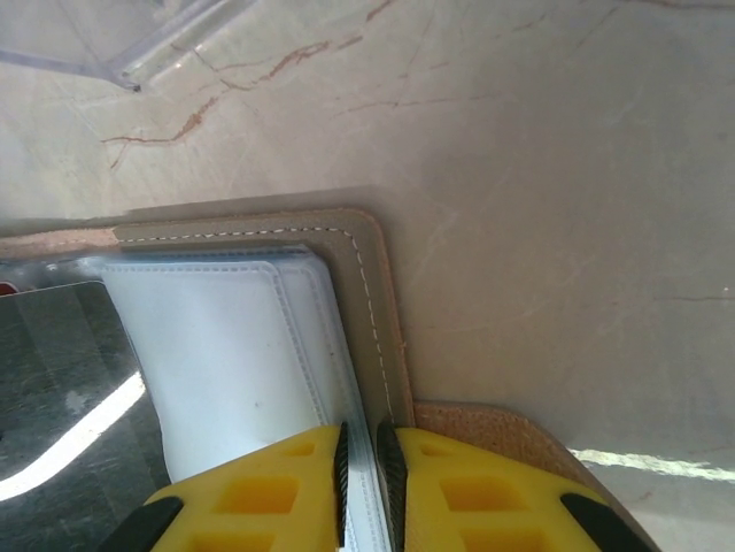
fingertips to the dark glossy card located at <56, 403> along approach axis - 16 millimetres
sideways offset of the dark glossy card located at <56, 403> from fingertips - Left: 76 millimetres
